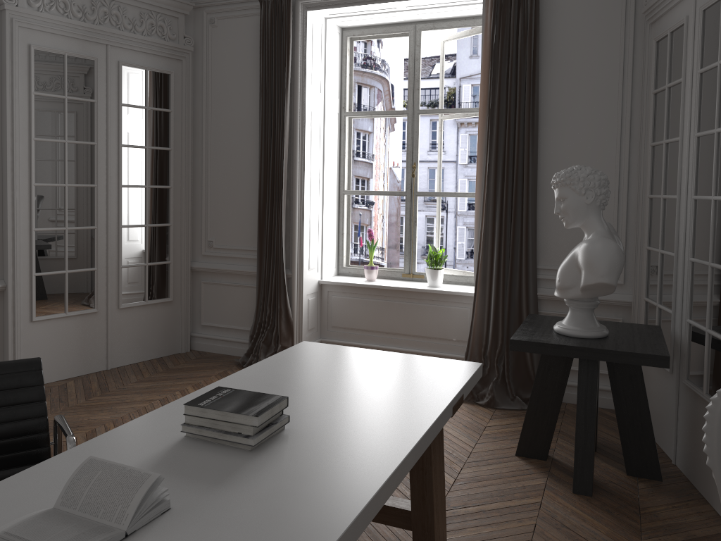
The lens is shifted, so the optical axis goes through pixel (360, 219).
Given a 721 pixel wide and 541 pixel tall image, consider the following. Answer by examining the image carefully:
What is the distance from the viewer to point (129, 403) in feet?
14.1

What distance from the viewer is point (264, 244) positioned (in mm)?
5355

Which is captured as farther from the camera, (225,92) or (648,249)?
(225,92)

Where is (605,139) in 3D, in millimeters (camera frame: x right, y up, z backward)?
(1718, 562, -4371)

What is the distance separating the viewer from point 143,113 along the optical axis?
5.26m

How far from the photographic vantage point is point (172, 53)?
17.8 ft

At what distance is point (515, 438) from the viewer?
3.84 metres

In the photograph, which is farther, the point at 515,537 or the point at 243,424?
the point at 515,537

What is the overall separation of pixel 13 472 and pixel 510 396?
3298mm

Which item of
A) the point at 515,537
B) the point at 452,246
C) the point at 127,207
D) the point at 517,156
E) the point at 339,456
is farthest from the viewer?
the point at 452,246

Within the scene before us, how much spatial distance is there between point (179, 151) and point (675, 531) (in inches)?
180

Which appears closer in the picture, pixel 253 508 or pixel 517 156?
pixel 253 508

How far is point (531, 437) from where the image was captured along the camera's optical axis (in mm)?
3546

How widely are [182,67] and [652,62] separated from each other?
379cm

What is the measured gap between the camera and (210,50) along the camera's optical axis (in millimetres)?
5605

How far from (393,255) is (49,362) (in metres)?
4.87

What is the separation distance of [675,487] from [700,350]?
72cm

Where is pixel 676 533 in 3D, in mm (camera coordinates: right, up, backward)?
(1417, -1407, -2793)

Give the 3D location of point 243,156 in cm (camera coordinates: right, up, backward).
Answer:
(-103, 57, -552)

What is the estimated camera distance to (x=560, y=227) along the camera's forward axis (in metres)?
4.51

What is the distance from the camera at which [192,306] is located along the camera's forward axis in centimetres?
579

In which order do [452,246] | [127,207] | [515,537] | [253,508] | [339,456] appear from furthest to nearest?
[452,246], [127,207], [515,537], [339,456], [253,508]

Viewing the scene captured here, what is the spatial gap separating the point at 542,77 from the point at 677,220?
150 centimetres
